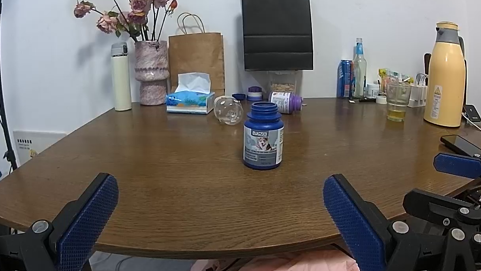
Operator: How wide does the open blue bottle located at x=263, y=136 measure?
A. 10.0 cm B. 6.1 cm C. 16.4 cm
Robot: B
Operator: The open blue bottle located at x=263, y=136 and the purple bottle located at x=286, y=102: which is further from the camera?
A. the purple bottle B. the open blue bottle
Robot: A
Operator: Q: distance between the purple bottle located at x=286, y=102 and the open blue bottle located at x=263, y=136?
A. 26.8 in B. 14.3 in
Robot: B
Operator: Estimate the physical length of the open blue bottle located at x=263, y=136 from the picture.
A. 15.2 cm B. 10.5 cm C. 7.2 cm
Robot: B
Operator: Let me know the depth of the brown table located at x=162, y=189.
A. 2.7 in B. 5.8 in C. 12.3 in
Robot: C
